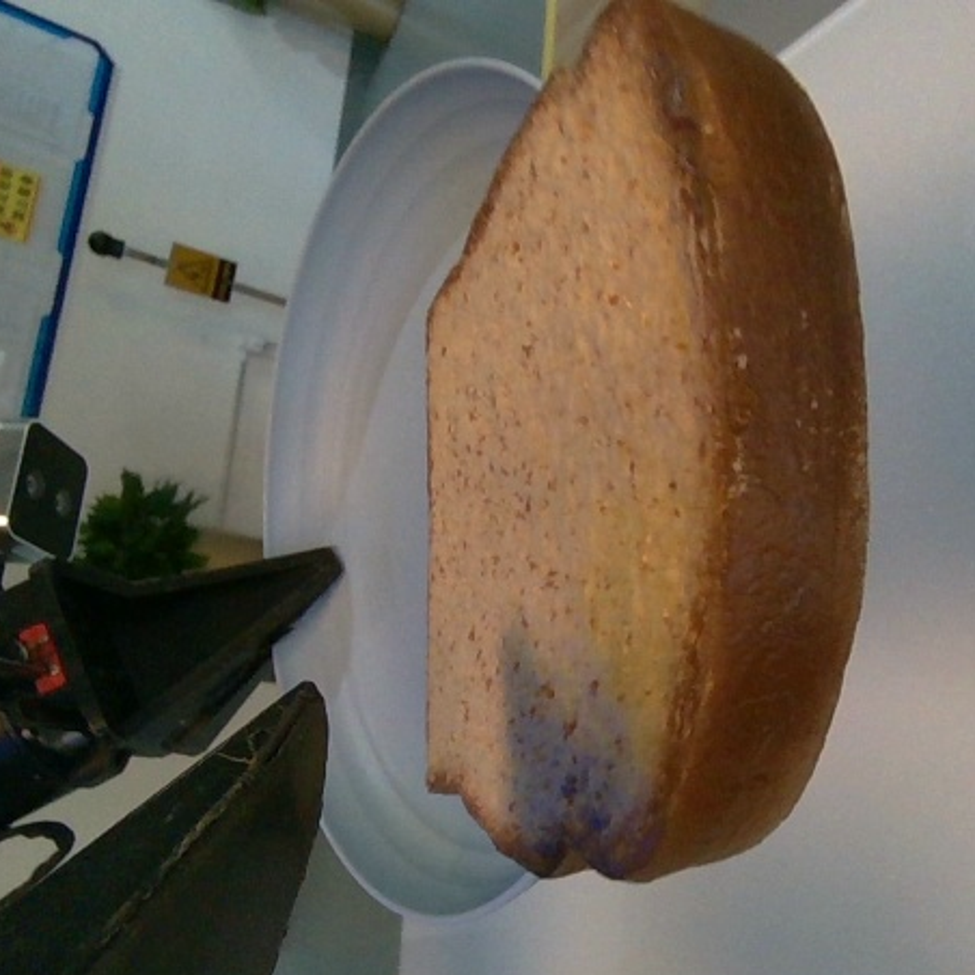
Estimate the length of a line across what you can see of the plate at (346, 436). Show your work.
Physical size ≈ 21.8 cm
Edges: (398, 911), (403, 87)
Size in the image = √((403 - 398)² + (911 - 87)²) = 824 px
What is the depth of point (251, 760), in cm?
8.5
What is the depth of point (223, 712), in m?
0.29
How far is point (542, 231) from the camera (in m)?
0.13
